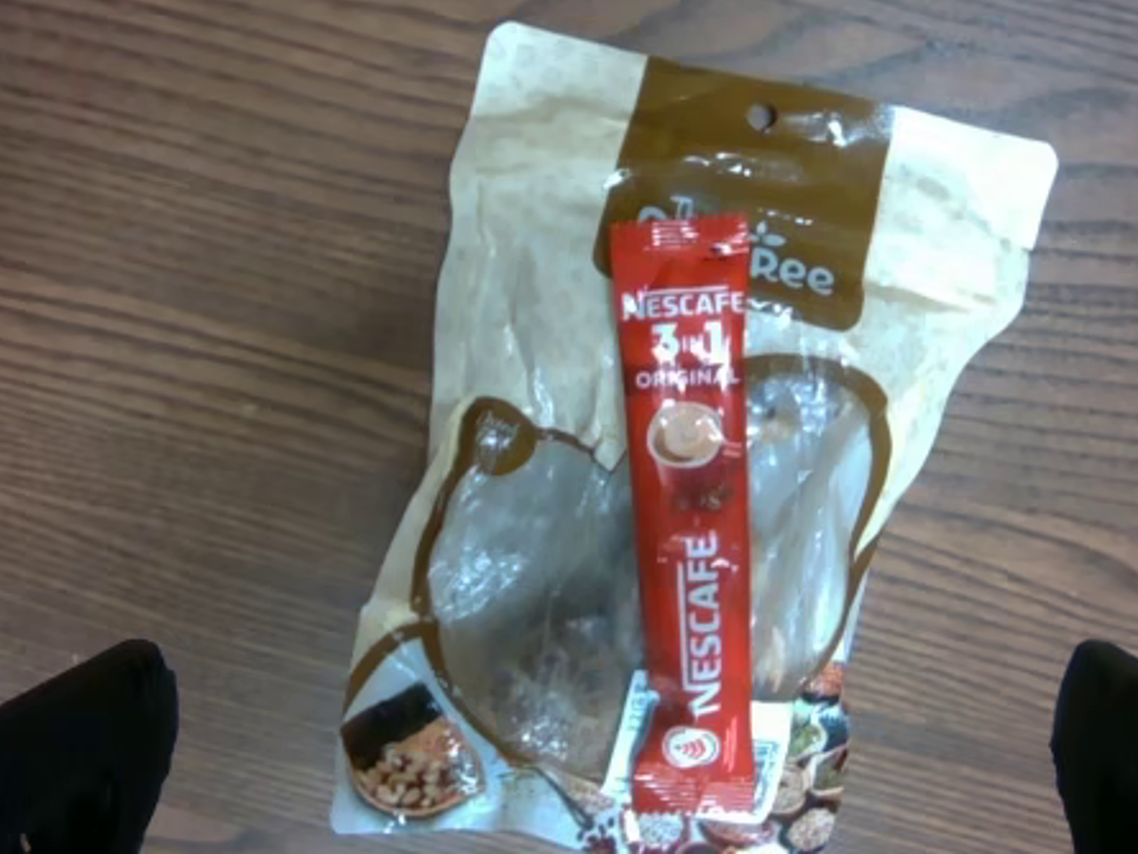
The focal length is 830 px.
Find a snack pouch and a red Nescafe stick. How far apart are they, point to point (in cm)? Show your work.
Snack pouch: pixel (886, 198), depth ≈ 21.7 cm
Red Nescafe stick: pixel (681, 262), depth ≈ 20.1 cm
Gap across the image ≈ 5.9 cm
Depth gap = 21.7 - 20.1 = 1.6 cm
Total distance = √(gap across the image² + depth gap²) = √(5.9² + 1.6²) = 6.1 cm
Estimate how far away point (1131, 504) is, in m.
0.240
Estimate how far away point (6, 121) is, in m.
0.236
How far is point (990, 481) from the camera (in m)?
0.240
